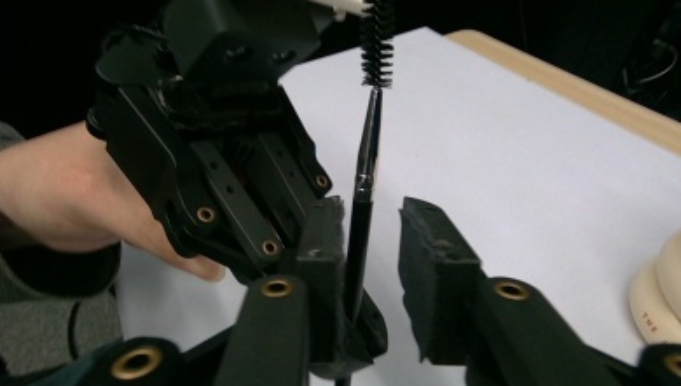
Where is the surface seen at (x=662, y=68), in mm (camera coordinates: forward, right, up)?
(1347, 1124, 433)

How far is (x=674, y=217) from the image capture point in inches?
12.41

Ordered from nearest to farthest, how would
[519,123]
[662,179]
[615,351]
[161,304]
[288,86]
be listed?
[615,351] → [161,304] → [662,179] → [519,123] → [288,86]

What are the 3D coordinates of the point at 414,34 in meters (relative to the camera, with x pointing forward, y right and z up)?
(0.588, 0.114, 0.244)

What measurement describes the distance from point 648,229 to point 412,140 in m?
0.213

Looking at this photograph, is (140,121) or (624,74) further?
(624,74)

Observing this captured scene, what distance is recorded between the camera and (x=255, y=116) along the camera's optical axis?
0.156 m

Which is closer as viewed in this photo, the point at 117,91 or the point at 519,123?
the point at 117,91

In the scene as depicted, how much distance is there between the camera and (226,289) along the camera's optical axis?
0.282 metres

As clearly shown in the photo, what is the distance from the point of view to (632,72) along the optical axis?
4.375 ft

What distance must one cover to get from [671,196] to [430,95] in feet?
0.829

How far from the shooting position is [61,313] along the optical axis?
0.971 meters

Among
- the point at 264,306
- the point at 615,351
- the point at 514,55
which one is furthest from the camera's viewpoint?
the point at 514,55

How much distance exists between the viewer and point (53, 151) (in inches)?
6.92

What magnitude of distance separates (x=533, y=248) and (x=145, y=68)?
0.947 ft

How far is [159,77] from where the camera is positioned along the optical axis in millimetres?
137

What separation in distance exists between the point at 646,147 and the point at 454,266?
1.401 ft

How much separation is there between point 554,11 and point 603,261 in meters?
1.293

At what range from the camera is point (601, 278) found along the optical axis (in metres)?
0.277

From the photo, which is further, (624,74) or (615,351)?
(624,74)

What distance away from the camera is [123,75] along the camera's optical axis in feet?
0.426

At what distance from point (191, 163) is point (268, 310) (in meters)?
0.084

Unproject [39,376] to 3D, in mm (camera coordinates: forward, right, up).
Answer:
(363, -297, -181)
